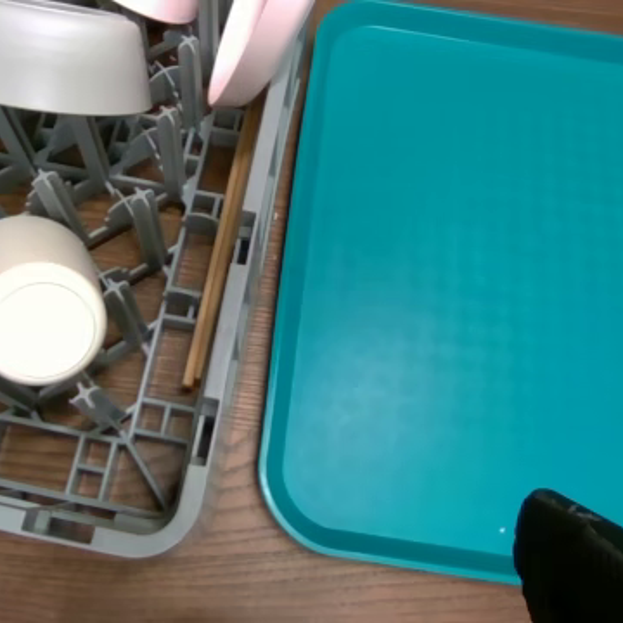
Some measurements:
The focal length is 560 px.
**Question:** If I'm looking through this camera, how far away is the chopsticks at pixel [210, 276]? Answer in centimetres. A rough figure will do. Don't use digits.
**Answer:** thirty-four centimetres

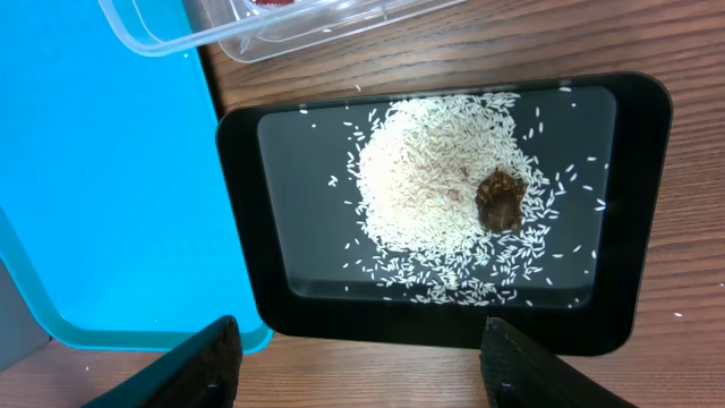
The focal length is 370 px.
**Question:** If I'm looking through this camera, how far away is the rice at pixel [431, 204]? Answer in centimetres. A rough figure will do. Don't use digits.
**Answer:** twenty-seven centimetres

